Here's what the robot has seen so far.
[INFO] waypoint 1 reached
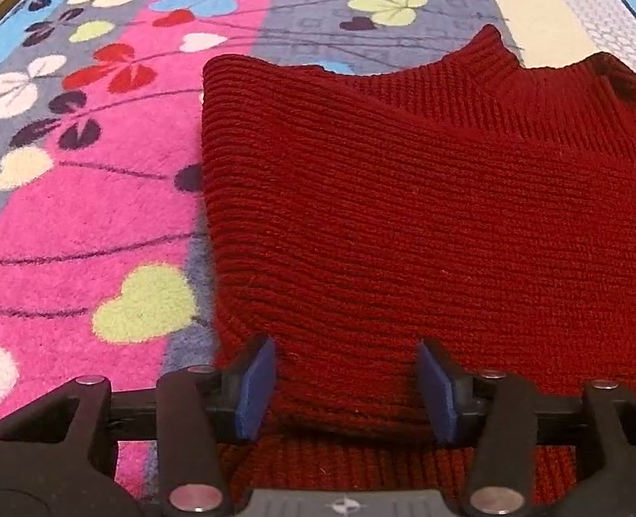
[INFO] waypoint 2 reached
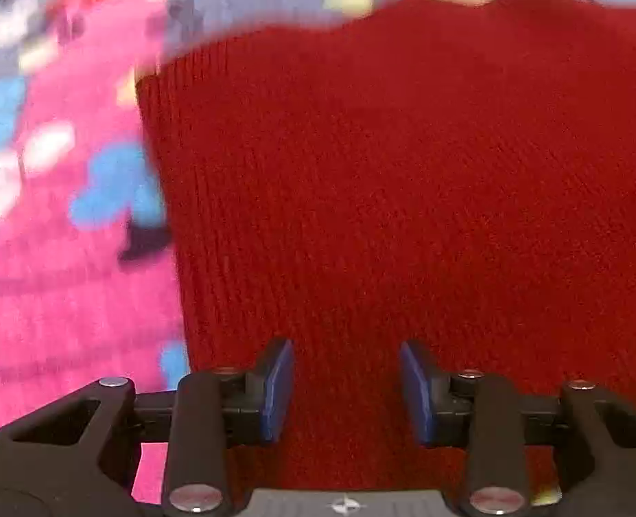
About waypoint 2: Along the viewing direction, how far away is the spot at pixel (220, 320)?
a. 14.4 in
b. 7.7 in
b. 7.7 in
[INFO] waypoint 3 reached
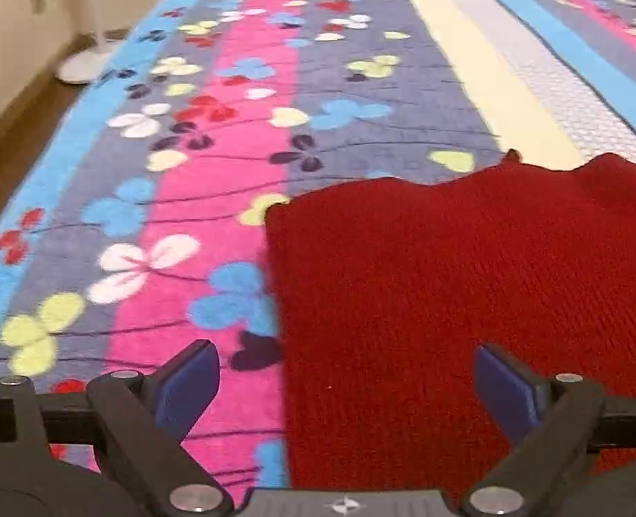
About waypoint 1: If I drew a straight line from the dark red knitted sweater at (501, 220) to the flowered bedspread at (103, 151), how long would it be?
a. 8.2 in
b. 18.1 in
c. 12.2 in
a. 8.2 in
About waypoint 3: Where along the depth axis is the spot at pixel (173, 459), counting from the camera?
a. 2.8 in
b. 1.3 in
a. 2.8 in
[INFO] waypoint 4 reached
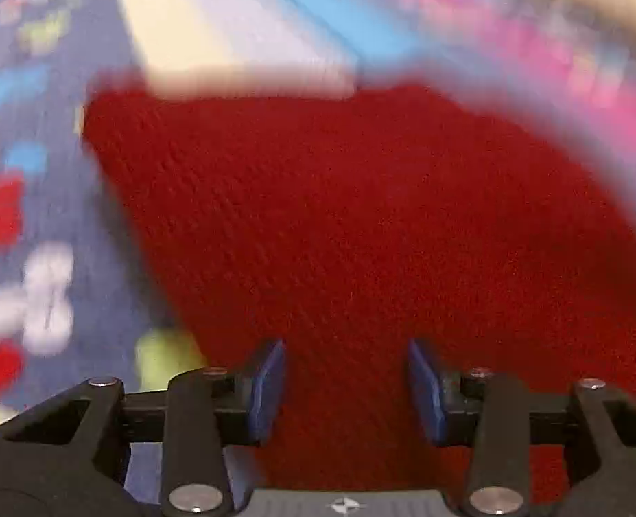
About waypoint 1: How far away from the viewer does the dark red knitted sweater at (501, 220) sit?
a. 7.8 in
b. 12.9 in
a. 7.8 in
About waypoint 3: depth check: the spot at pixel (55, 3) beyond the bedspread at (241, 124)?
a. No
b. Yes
b. Yes
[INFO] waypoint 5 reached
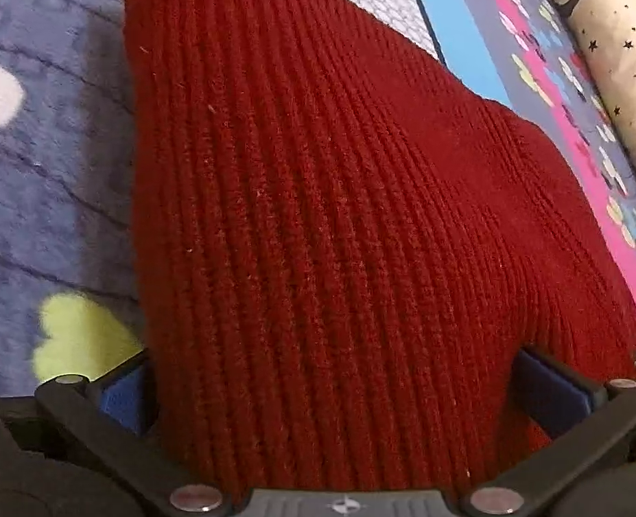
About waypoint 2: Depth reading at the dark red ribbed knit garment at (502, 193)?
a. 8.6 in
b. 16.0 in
a. 8.6 in
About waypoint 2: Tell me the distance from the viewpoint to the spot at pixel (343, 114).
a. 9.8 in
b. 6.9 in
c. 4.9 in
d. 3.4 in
a. 9.8 in
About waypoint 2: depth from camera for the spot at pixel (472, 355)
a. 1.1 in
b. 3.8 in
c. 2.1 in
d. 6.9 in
d. 6.9 in
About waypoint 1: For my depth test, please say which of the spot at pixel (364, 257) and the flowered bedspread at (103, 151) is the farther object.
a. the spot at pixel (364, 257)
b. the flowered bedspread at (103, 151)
b. the flowered bedspread at (103, 151)
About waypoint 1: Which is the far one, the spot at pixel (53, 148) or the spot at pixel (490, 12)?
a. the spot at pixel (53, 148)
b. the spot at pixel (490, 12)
b. the spot at pixel (490, 12)
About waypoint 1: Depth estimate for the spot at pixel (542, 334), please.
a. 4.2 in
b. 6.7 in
b. 6.7 in
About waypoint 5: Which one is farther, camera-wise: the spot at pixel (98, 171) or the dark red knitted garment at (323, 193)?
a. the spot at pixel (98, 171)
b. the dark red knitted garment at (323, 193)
a. the spot at pixel (98, 171)
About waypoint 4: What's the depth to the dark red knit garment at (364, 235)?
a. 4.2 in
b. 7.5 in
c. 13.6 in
b. 7.5 in
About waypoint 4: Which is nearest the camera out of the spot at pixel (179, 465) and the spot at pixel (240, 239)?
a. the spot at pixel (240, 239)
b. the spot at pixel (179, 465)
b. the spot at pixel (179, 465)
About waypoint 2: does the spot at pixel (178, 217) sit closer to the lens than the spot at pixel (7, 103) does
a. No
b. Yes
b. Yes
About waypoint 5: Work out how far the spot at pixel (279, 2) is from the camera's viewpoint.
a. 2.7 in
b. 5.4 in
b. 5.4 in
